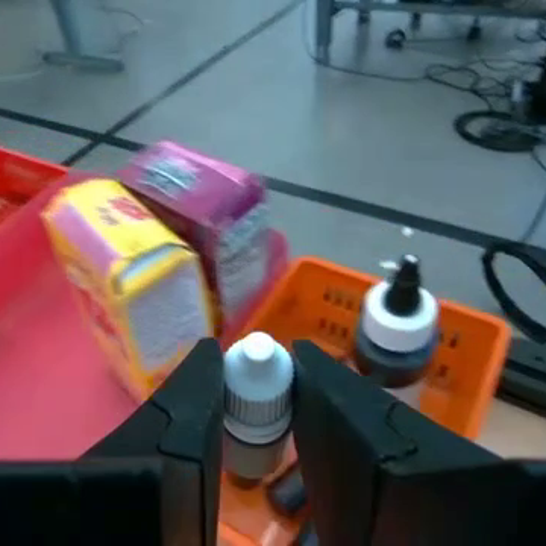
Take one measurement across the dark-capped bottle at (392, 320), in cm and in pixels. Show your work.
Real size ≈ 2.9 cm
Edges: (360, 316), (436, 326)
Apparent size = √((436 - 360)² + (326 - 316)²) = 77 px
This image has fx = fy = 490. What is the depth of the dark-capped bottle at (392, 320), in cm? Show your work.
Distance = focal length × real size / apparent size = 490 × 2.9 / 77 = 18.5 cm
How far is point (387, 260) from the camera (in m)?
1.51
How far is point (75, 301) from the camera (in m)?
0.36
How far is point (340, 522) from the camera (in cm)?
7.2
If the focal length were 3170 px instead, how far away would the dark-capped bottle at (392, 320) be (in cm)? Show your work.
Distance = focal length × real size / apparent size = 3170 × 2.9 / 77 = 119.4 cm
